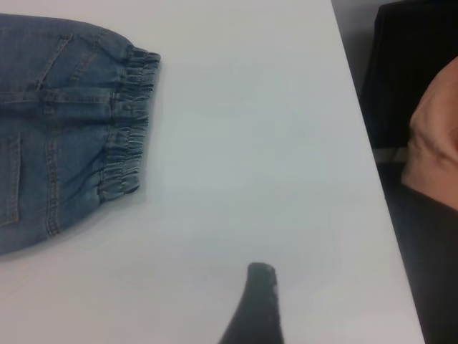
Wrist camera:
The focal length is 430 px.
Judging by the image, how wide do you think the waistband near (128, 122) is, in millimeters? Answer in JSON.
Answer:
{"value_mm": 39}
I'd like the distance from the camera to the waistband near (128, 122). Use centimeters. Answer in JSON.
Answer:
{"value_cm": 49.6}
